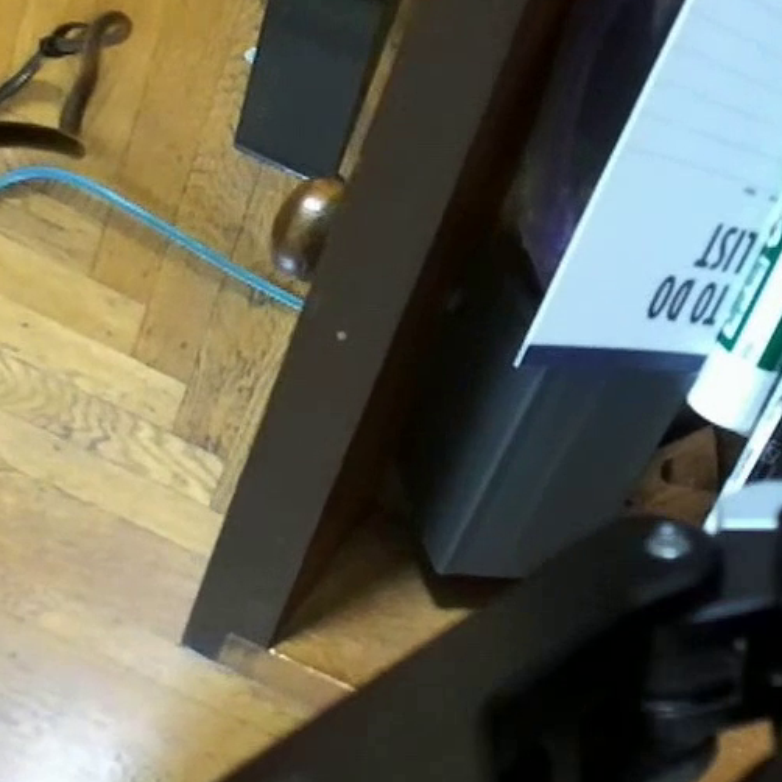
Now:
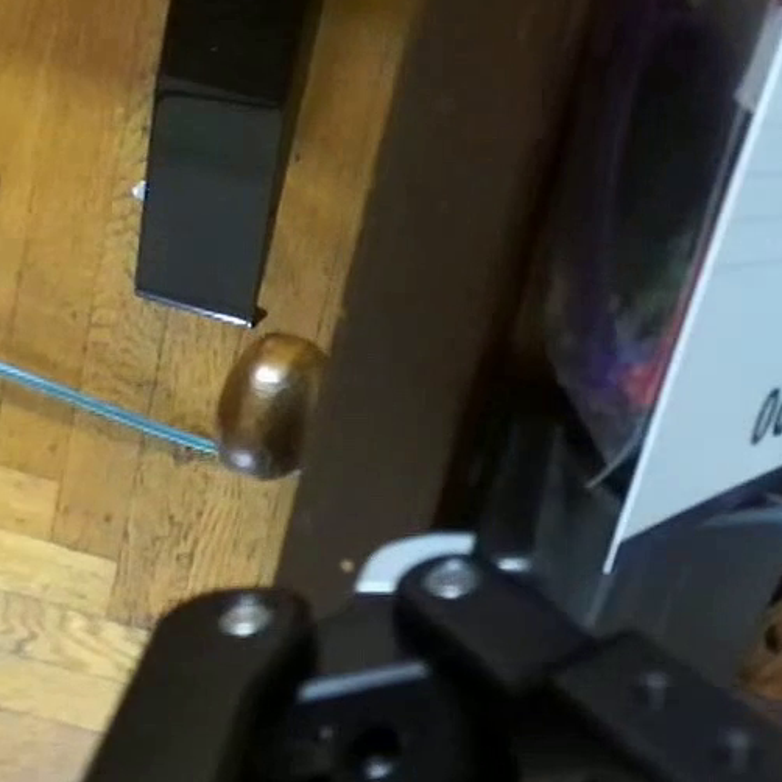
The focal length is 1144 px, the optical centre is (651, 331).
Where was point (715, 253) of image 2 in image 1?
[620, 159]
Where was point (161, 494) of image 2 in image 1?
[233, 330]
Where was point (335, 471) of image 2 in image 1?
[345, 269]
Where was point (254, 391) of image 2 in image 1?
[301, 214]
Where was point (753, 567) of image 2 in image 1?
[649, 412]
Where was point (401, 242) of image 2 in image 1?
[407, 118]
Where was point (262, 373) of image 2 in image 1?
[308, 202]
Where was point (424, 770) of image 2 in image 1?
on the gripper
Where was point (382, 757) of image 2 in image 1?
on the gripper
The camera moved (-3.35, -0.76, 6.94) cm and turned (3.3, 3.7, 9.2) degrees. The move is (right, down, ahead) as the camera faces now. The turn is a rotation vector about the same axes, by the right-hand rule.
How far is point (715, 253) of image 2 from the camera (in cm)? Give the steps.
Match in image 1: (620, 159)
Lens distortion: small
With the camera's turn undone = (620, 159) rotated by (-3.3, -3.7, -9.2) degrees = (525, 238)
Parallax in x = 525 - 715 = -190 px
Pixels from centre = 525 - 651 = -126 px
Depth = (focal length * move right - pixels from centre * move ahead) / parallax = (1144 * (-3.35) - (-126) * 6.94) / (-190) = (-3832.4 - (-874.44)) / (-190) = -2957.96 / (-190) = 15.6 cm
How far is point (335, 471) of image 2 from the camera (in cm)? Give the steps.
Match in image 1: (345, 269)
Lens distortion: small
With the camera's turn undone = (345, 269) rotated by (-3.3, -3.7, -9.2) degrees = (264, 391)
Parallax in y = 391 - 471 = -80 px
Pixels from centre = 391 - 331 = 60 px
Depth = (focal length * move down - pixels from centre * move ahead) / parallax = (1144 * (-0.76) - 60 * 6.94) / (-80) = (-869.44 - 416.4) / (-80) = -1285.84 / (-80) = 16.1 cm
